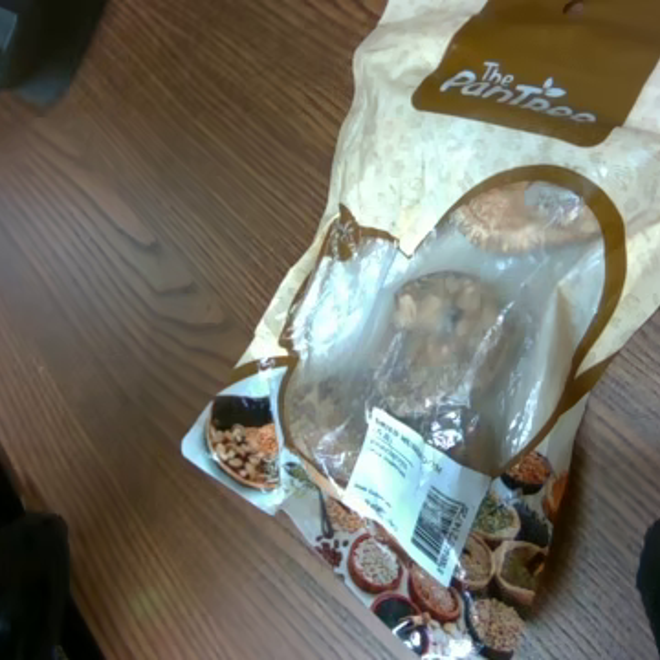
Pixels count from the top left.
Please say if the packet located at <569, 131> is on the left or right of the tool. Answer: Right, that's it.
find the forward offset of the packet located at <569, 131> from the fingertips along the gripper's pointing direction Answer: That'd be 12cm.
